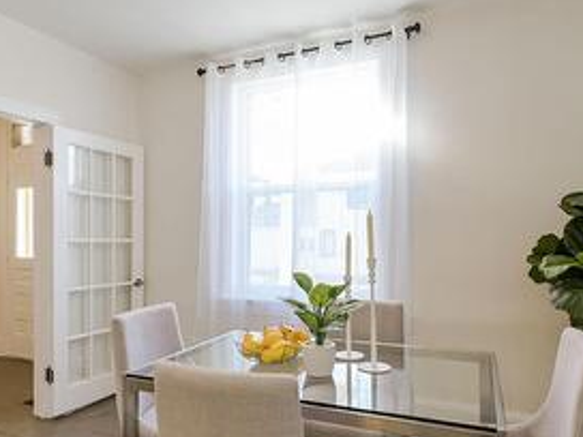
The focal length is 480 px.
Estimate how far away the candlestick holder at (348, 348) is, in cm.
195.1
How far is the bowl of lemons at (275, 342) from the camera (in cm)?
183.8
